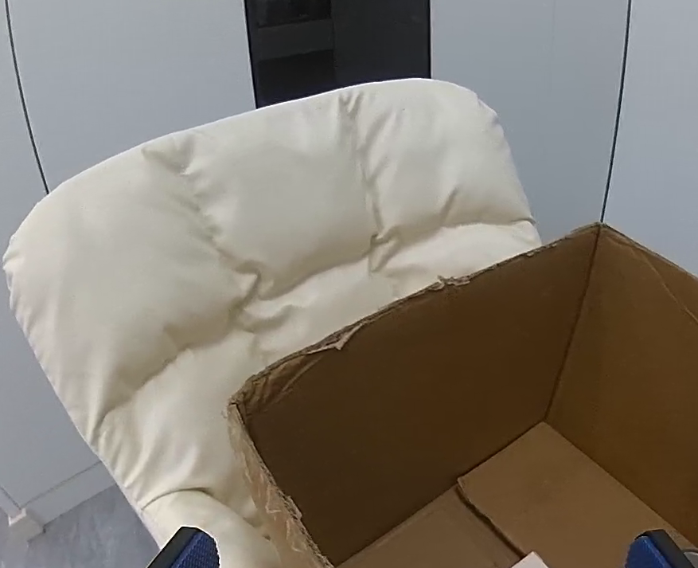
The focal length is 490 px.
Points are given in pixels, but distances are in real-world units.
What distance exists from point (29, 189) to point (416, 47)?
2.459 feet

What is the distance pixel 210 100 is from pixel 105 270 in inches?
21.11

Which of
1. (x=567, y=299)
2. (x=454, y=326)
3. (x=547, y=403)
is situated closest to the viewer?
(x=454, y=326)

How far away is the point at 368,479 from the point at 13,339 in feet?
2.476

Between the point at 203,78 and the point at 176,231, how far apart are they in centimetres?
49.1

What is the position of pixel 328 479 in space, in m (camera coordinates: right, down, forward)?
(-0.014, 0.116, 0.275)

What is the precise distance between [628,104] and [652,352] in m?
1.303

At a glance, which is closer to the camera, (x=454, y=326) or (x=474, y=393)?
(x=454, y=326)

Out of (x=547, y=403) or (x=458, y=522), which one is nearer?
(x=458, y=522)

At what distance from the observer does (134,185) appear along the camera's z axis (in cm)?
36.0

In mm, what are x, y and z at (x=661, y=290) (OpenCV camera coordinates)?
(220, -5, 299)

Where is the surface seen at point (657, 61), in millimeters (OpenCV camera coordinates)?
(848, -717, 1132)

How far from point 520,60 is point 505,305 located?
98.1 centimetres

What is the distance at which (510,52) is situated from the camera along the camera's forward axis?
1.028m

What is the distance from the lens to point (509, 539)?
33.3 centimetres

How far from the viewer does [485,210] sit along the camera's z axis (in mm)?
499

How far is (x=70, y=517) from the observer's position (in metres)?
0.889

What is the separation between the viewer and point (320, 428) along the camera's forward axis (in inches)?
9.93

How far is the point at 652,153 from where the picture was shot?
126.1cm

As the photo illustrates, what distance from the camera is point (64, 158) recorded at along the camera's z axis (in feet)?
2.214

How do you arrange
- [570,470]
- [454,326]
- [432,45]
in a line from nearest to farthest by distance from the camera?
1. [454,326]
2. [570,470]
3. [432,45]

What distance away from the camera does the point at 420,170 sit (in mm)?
484

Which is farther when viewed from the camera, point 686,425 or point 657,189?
point 657,189
